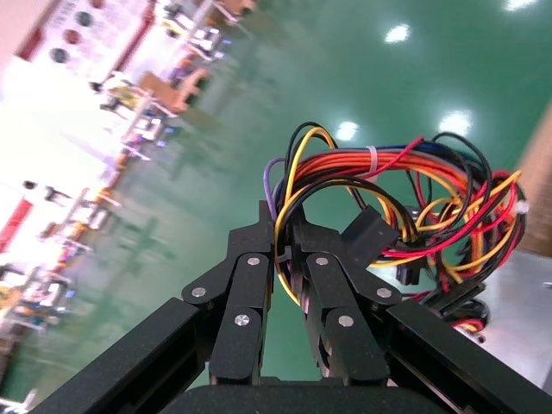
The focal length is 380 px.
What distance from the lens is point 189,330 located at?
0.311ft

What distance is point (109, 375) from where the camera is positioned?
2.96 inches

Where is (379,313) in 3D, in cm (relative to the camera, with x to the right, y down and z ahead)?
(2.9, 3.0, 10.5)

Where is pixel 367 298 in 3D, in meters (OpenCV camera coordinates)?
(0.026, 0.026, 0.107)

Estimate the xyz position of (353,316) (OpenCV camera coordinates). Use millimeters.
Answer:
(20, 28, 97)

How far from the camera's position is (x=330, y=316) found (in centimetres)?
9.6

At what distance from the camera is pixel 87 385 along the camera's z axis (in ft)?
0.237

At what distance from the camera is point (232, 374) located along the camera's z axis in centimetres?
7.7

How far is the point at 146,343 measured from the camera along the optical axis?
0.085 m

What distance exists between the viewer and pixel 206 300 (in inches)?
4.02

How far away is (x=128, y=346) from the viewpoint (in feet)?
0.274

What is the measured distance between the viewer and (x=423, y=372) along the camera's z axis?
0.094 meters
